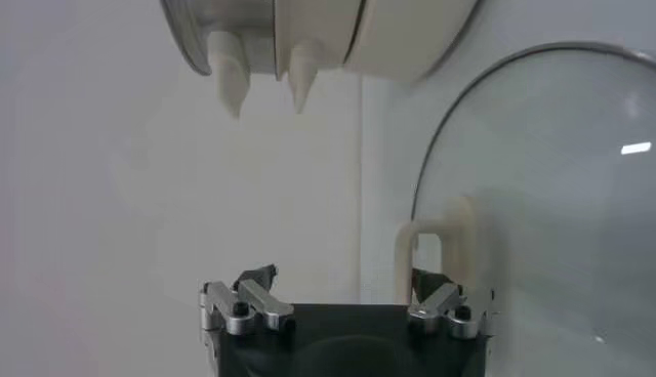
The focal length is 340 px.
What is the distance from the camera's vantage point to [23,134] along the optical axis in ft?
1.743

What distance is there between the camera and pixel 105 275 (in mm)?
537

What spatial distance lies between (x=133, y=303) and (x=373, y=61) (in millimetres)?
525

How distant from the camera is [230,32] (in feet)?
0.792

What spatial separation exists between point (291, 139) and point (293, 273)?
22.5 centimetres

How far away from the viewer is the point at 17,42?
0.534 m

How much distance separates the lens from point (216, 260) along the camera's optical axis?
1.823 ft

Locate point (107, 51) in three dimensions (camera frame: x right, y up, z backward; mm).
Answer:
(-365, 226, -546)

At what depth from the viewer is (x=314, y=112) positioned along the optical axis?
578mm

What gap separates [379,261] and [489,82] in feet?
0.973

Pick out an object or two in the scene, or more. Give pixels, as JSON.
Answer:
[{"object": "handle", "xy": [447, 259]}]

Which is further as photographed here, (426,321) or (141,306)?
(141,306)

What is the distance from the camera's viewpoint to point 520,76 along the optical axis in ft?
0.656

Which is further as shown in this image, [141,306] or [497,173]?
[141,306]

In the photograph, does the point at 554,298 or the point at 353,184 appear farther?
the point at 353,184

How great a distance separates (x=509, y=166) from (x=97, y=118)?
0.601 m

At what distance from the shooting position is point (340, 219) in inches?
22.78

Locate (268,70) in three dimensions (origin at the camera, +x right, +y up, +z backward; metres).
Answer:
(-0.052, 0.101, -0.285)
